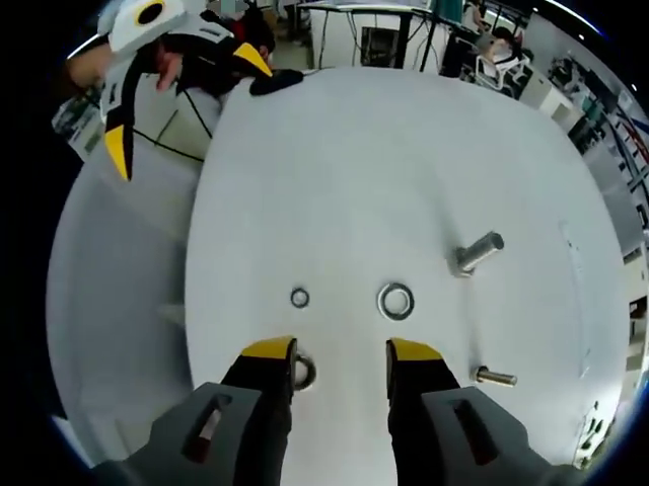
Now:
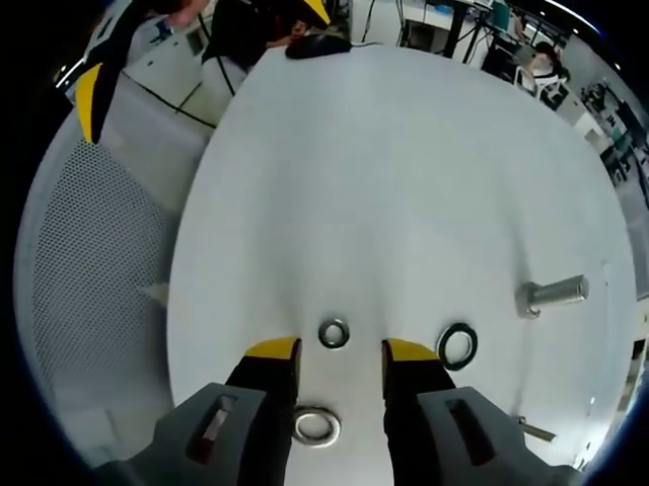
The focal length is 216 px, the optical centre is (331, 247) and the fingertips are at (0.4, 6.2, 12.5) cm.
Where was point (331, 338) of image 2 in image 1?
[298, 299]
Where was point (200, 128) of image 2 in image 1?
[190, 162]
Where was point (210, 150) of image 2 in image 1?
[202, 184]
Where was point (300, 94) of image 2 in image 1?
[265, 130]
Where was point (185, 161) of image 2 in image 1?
[180, 193]
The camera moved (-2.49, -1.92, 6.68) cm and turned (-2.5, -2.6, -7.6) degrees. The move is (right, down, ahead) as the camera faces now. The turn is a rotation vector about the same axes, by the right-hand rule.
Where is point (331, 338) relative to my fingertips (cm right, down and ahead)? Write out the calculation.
Same point in image 1: (298, 299)
Lens distortion: too large to triangulate
Depth by eye ~ 12.3 cm
Right of the camera ~ 0.0 cm
Down from the camera ~ 5.6 cm
From the fingertips = (right, down, depth) - fingertips = (0.0, 5.6, 12.3) - (0.4, 6.2, 12.5) = (-0.4, -0.6, -0.2) cm
If I closed now, would that point be between the fingertips? yes
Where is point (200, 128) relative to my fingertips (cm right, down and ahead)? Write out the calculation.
Same point in image 1: (190, 162)
Lens distortion: large, but it mostly cancels out here
Without the rotation = (190, 162) rotated by (2.5, 2.6, 7.6) degrees = (214, 136)
Shift in x = 214 - 200 = 14 px
Pixels from centre = 214 - 331 = -117 px
Depth = (focal length * move right - pixels from centre * move ahead) / shift = (216 * (-2.49) - (-117) * 6.68) / 14 = (-537.84 - (-781.56)) / 14 = 243.72 / 14 = 17.4 cm
Right of the camera ~ -14.2 cm
Down from the camera ~ -12.9 cm
From the fingertips = (right, down, depth) - fingertips = (-14.2, -12.9, 17.4) - (0.4, 6.2, 12.5) = (-14.6, -19.1, 4.9) cm
If I closed now, would that point be between the fingertips? no
